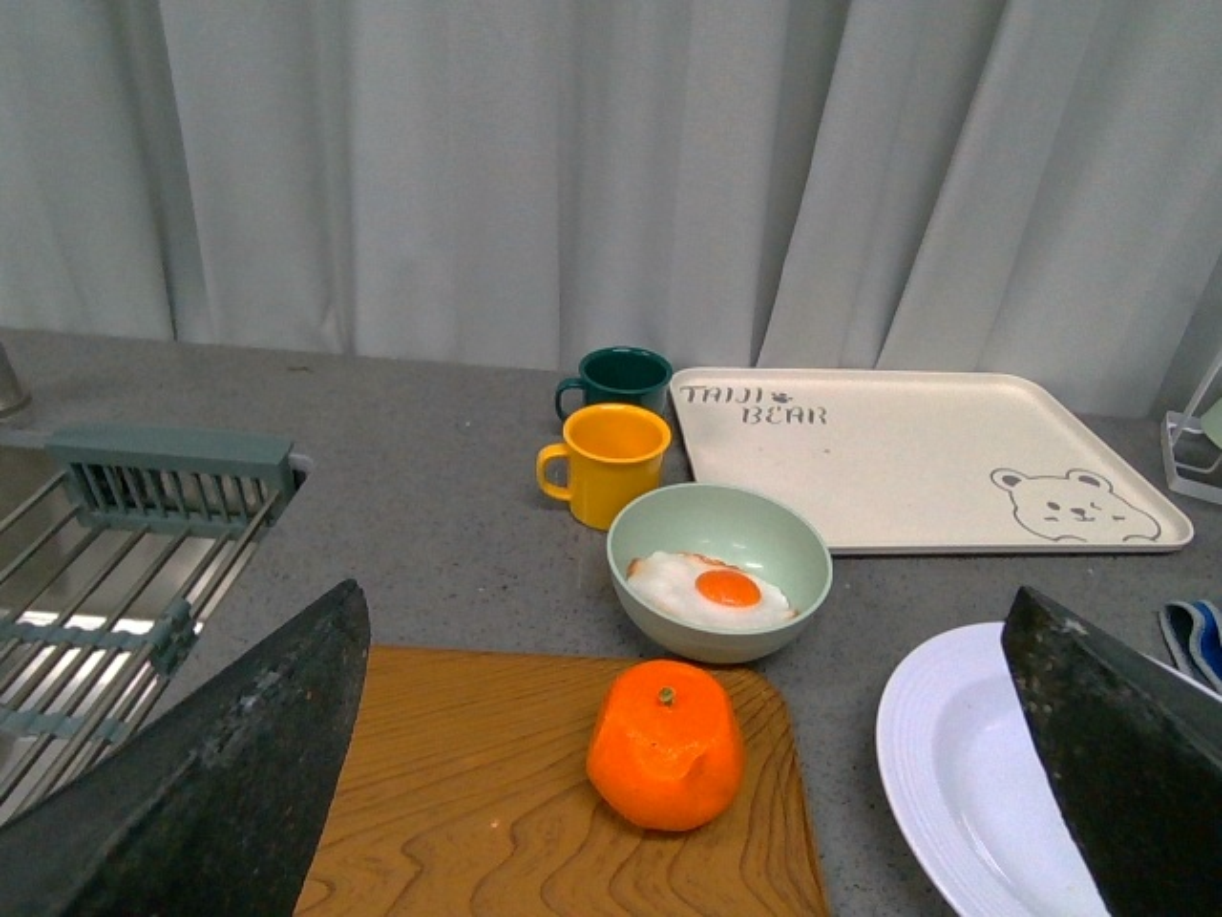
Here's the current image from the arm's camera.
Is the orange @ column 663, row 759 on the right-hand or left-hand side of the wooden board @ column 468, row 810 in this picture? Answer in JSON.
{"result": "right"}

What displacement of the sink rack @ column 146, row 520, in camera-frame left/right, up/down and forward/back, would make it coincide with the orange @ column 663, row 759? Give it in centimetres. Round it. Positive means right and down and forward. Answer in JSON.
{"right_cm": 42, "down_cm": 8, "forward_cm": -32}

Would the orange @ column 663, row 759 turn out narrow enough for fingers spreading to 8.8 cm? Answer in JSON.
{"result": true}

